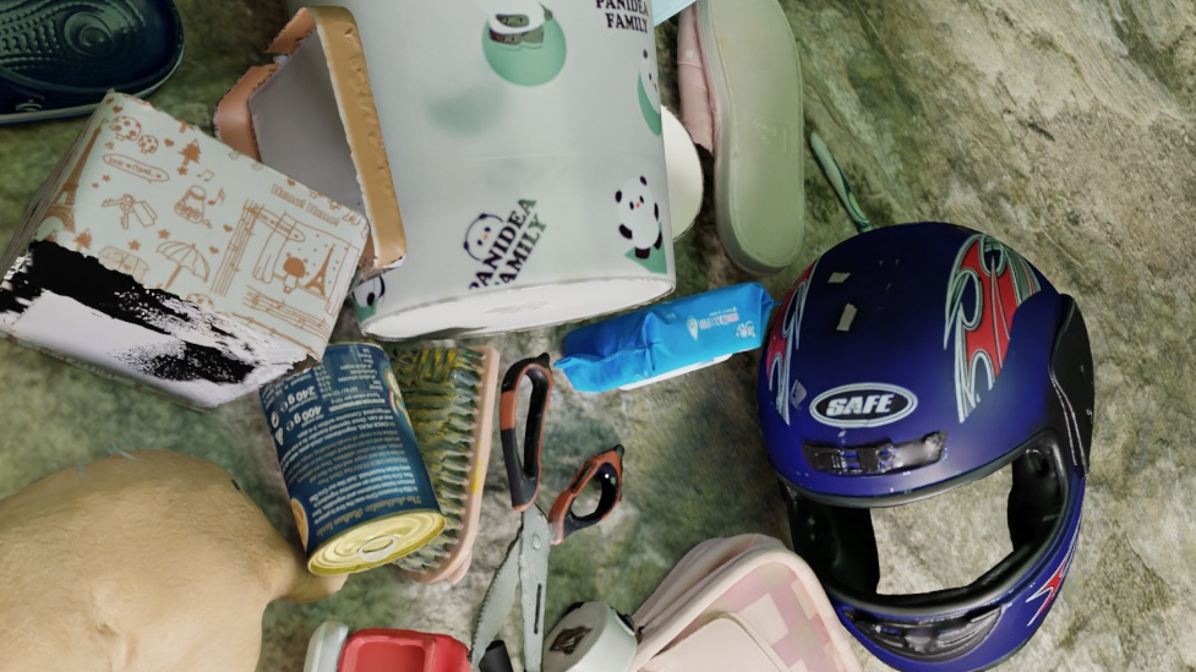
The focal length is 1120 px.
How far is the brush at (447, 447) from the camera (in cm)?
68.8
